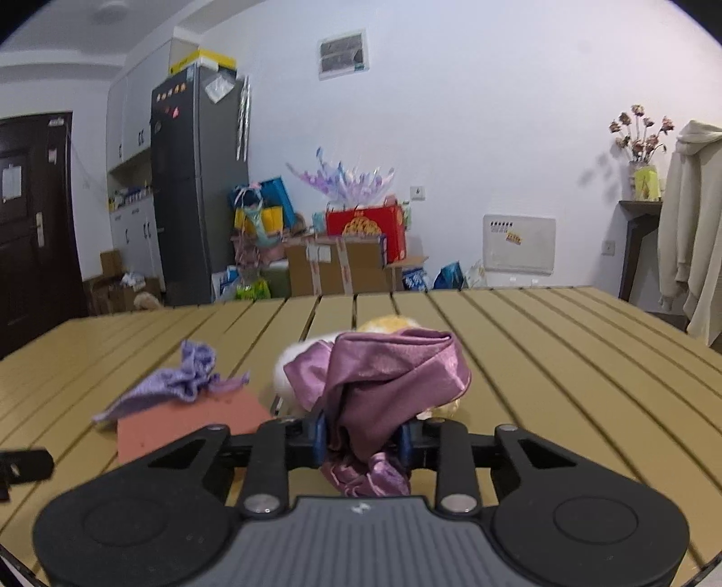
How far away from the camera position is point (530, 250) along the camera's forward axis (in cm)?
176.4

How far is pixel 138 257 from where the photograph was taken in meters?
2.62

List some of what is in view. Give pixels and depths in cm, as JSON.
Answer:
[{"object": "purple satin cloth", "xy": [384, 375], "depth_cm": 11.3}, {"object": "slatted bench", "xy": [564, 352], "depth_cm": 30.6}]

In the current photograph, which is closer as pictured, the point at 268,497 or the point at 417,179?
the point at 268,497

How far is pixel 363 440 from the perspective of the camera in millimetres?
112

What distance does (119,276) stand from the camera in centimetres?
270.9

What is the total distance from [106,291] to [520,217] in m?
3.42

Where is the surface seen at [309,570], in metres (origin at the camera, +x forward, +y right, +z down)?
(0.040, -0.008, 0.037)

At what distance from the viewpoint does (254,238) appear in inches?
78.18

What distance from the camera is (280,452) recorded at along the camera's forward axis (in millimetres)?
78

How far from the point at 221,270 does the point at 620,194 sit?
2.59 meters

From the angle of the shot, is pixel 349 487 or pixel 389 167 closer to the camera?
pixel 349 487

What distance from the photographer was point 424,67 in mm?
1596

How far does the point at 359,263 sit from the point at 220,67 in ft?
6.40

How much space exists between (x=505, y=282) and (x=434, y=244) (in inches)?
19.22

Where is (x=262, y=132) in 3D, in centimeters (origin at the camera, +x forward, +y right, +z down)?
(211.2, -74.3, -143.7)

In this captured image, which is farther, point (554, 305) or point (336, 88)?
point (336, 88)

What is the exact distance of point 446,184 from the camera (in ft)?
6.03
